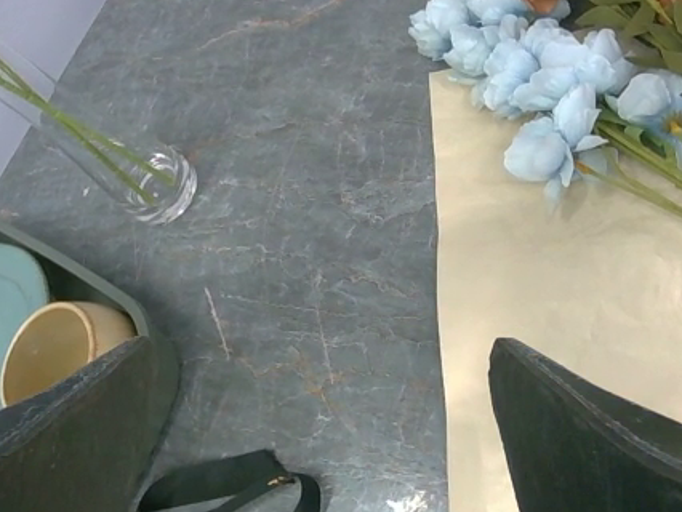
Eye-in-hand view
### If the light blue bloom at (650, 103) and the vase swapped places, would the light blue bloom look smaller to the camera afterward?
yes

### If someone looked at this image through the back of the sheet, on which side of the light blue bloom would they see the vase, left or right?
right

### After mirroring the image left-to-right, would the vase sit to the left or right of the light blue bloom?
right

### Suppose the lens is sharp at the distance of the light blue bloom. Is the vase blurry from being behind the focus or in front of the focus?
behind the focus

